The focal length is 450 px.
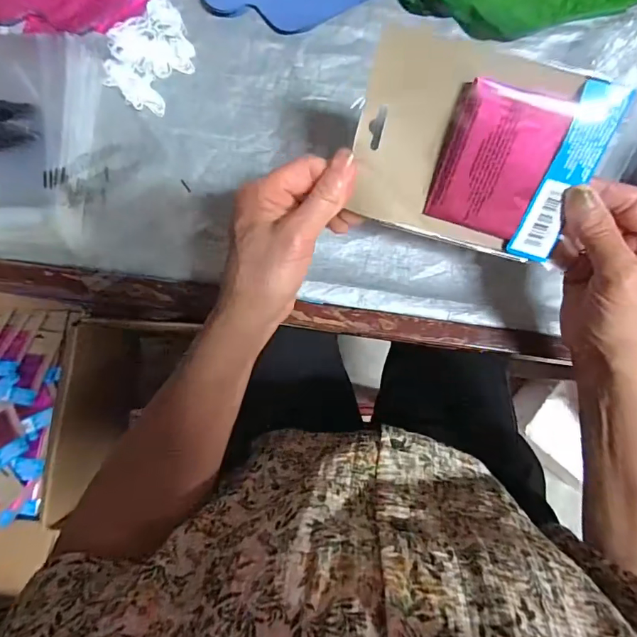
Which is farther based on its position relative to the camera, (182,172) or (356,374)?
(356,374)

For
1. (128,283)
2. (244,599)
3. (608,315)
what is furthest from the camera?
(128,283)

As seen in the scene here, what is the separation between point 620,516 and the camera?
0.318 metres

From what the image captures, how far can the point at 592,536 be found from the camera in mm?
339

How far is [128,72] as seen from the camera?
42.1cm

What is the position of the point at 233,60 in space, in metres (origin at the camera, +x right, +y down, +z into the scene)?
(-0.083, -0.257, 0.429)

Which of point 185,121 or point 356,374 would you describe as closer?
point 185,121

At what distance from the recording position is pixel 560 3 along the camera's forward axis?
41.5 cm

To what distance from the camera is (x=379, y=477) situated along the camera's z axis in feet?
1.147

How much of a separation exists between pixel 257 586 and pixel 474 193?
260 mm

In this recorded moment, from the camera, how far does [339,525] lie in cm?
28.5

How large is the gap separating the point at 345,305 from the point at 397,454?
0.130 metres

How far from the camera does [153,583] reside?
26.1 cm

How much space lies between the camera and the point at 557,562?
0.275 m

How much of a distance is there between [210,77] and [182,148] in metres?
0.078

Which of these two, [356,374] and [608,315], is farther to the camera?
[356,374]

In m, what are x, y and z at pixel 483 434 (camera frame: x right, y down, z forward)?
(0.203, 0.139, 0.549)

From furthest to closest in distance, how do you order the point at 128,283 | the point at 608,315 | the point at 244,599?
the point at 128,283
the point at 608,315
the point at 244,599

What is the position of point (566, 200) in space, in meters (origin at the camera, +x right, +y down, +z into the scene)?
(0.160, -0.077, 0.278)

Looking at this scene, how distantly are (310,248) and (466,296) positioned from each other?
172 millimetres

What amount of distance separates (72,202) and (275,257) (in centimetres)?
24.4

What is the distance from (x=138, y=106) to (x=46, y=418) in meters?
0.732

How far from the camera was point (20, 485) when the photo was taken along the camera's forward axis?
0.909 meters
